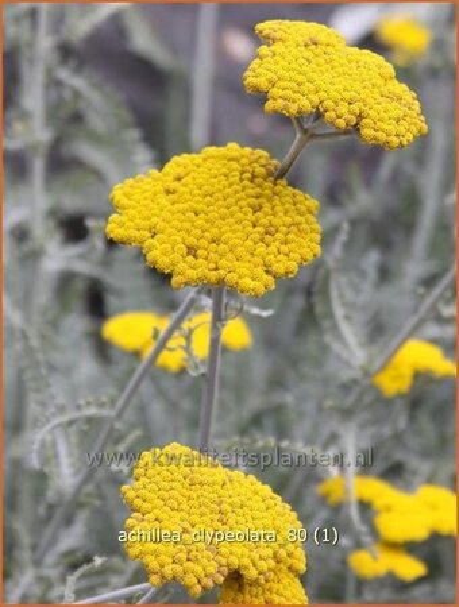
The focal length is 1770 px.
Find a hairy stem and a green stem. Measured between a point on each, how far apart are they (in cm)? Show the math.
Hairy stem: pixel (107, 435), depth ≈ 53.1 cm
Green stem: pixel (212, 367), depth ≈ 49.0 cm
Offset in the image plane ≈ 3.9 cm
Depth offset = 53.1 - 49.0 = 4.1 cm
Total distance = √(offset in the image plane² + depth offset²) = √(3.9² + 4.1²) = 5.7 cm
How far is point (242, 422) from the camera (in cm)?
69.4
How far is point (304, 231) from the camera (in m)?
0.466
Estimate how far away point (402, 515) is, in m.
0.583
